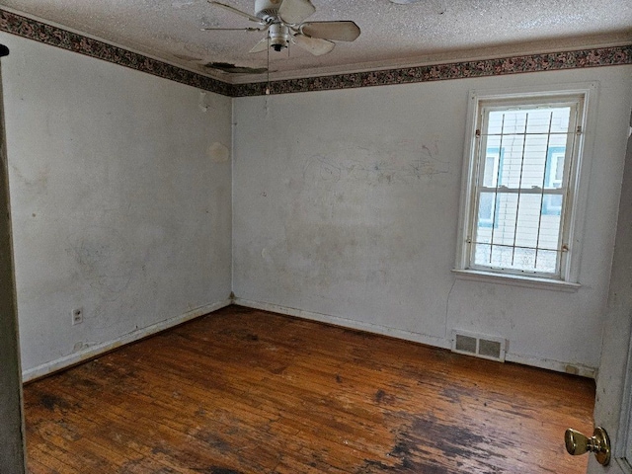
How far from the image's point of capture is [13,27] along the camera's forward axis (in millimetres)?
2631

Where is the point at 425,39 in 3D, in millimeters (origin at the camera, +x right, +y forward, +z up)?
(833, 3055, 1504)

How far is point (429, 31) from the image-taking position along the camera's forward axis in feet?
9.39

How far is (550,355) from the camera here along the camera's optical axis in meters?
3.24

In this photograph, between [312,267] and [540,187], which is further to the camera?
[312,267]

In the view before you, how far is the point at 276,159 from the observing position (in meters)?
4.31

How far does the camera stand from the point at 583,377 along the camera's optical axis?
3121 mm

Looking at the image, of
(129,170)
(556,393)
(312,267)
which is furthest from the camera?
(312,267)

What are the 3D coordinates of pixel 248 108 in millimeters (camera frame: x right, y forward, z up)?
(-744, 4402, 1418)

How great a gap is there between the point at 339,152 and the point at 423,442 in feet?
8.63

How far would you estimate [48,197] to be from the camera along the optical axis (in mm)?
2904

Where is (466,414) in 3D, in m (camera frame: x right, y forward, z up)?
(0.98, 2.60, -1.15)

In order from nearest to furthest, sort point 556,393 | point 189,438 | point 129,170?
point 189,438
point 556,393
point 129,170

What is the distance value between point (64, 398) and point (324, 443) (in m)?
1.77

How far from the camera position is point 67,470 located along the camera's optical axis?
201 cm

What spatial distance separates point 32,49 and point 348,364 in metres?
3.26

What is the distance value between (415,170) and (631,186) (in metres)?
2.87

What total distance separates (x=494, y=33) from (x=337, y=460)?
9.78 feet

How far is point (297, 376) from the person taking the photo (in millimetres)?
3061

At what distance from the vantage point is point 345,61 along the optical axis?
12.1 feet

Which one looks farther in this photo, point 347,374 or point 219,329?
point 219,329

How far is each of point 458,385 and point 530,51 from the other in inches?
102
